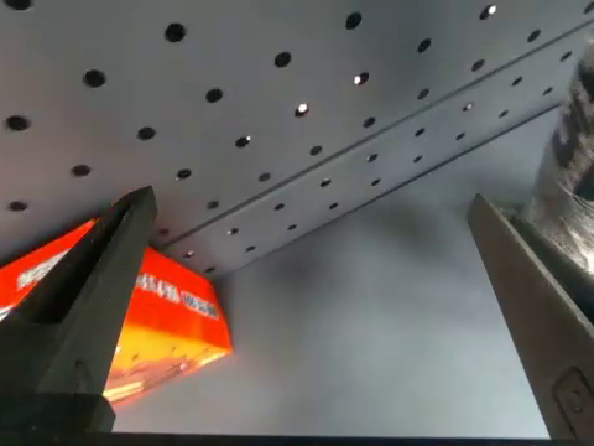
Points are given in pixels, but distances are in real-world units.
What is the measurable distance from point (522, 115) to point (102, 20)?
21.2 centimetres

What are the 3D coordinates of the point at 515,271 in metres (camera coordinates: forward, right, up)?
(0.104, 0.055, -0.012)

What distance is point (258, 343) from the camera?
204 millimetres

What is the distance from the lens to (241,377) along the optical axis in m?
0.20

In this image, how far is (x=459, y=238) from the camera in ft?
0.69

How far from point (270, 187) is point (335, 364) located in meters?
0.09

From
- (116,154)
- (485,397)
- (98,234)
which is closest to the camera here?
(98,234)

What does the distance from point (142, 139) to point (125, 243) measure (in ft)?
0.14

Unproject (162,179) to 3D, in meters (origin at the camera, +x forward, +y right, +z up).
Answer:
(0.149, -0.050, 0.016)

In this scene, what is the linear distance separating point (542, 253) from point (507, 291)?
1.4 cm

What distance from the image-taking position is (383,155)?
0.645 feet

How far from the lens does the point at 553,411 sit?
88mm

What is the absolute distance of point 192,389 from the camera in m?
0.20

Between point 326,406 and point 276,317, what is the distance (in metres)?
0.05

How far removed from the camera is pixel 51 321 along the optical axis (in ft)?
0.26

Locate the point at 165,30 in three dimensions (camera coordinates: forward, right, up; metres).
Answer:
(0.104, -0.034, 0.050)

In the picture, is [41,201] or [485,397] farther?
[485,397]

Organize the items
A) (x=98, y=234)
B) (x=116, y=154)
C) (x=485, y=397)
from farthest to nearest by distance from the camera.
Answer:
1. (x=485, y=397)
2. (x=116, y=154)
3. (x=98, y=234)

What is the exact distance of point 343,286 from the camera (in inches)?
8.21

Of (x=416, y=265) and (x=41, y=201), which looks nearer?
(x=41, y=201)

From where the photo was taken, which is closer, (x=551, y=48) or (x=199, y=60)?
(x=199, y=60)

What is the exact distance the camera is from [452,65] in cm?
16.4

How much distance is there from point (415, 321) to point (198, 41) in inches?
6.04
